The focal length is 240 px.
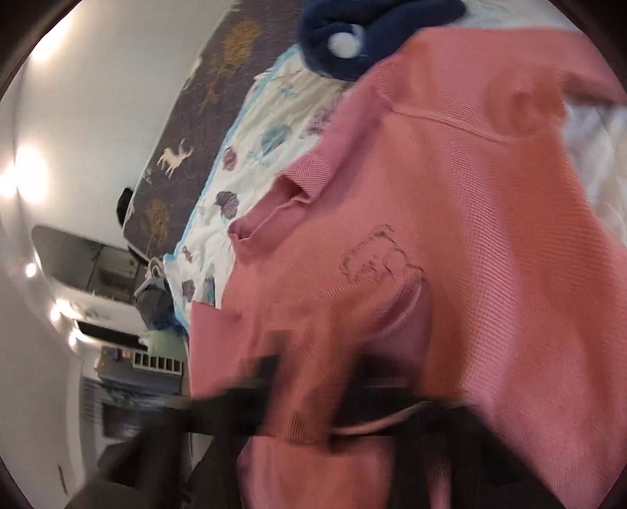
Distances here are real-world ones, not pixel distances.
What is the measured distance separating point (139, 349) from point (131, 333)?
0.70 m

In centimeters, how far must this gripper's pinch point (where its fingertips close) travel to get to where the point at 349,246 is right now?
5.6

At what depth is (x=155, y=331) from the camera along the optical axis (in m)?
1.06

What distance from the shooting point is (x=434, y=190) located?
0.312 feet

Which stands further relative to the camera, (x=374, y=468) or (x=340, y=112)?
(x=340, y=112)

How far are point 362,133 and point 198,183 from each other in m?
0.92

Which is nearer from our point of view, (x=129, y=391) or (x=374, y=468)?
(x=374, y=468)

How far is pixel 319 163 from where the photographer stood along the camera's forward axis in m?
0.16

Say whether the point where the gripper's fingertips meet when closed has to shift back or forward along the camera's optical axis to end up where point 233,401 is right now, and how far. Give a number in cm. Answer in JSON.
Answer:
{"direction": "back", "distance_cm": 5.7}

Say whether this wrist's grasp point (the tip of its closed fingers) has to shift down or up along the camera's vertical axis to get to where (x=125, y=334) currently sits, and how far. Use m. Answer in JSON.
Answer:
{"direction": "down", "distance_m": 0.836}

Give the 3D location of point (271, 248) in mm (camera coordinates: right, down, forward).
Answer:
(-40, -24, 222)

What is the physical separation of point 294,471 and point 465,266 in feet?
0.52

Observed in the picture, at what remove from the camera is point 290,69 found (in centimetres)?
42.7

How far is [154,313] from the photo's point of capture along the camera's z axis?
3.332 feet

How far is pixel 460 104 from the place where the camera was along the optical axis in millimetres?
85

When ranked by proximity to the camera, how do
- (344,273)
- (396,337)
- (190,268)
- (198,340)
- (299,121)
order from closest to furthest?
(396,337), (344,273), (198,340), (299,121), (190,268)

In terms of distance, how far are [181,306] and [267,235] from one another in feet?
3.29

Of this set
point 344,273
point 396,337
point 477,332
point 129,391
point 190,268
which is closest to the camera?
point 477,332

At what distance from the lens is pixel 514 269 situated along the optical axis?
60 millimetres

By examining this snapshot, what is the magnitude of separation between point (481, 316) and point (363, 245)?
0.07 metres

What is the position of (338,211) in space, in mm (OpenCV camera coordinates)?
(16, -42, 154)

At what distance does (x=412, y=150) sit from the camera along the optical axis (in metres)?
0.11

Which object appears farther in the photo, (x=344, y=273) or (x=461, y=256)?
(x=344, y=273)

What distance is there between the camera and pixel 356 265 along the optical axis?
0.13 meters

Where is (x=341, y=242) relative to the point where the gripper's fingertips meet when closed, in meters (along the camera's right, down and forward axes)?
(0.015, -0.056, 0.013)

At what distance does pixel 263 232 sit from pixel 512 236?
20.0 centimetres

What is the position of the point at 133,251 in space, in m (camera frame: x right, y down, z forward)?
(-1.145, -0.148, 1.215)
